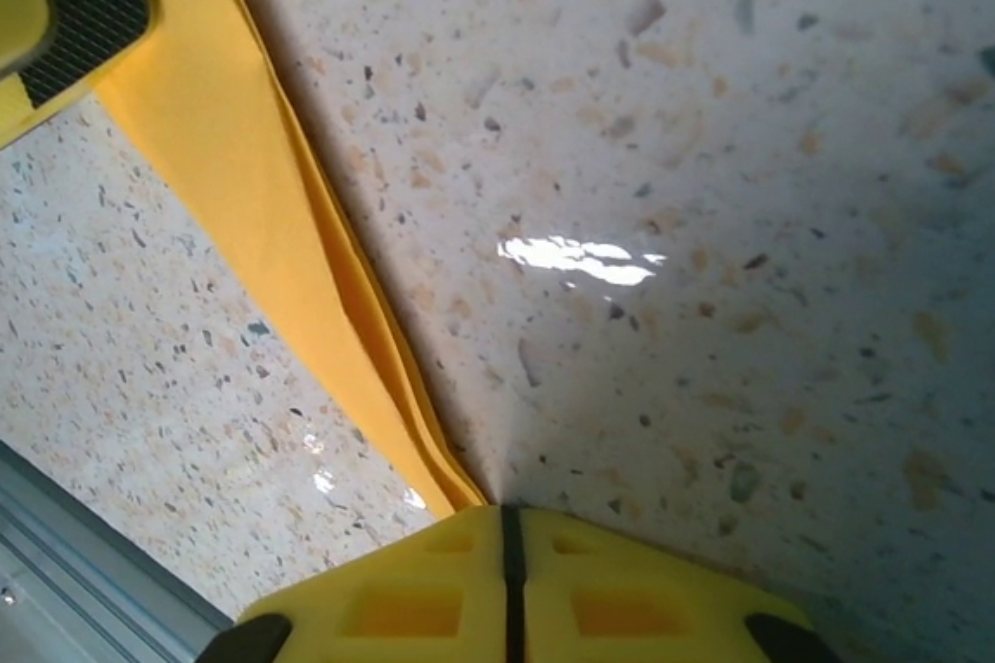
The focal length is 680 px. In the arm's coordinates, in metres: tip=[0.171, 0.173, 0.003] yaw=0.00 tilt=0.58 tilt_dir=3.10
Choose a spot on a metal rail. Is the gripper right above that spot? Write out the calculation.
Metal rail: at (38, 561)
Spot straight below the gripper: (519, 538)
Gap right in the picture ~ -0.252 m
Gap up in the picture ~ -0.156 m
Picture right, in the arm's axes = (cos(yaw), sin(yaw)) = (cos(0.00), sin(0.00)) = (1.000, 0.000)
Picture up, in the arm's axes = (-sin(yaw), cos(yaw)) = (0.000, 1.000)
Move = gap right * picture right + gap up * picture up = -0.252 * (1.000, 0.000) + (-0.156) * (0.000, 1.000) = (-0.252, -0.156) m
New position = tip + move = (0.171, 0.173) + (-0.252, -0.156) = (-0.081, 0.017) m
Length of the move = sqrt((-0.252)**2 + (-0.156)**2) = 0.296 m
Lined up (within 0.02 m)? 0.296 >= 0.02, so no
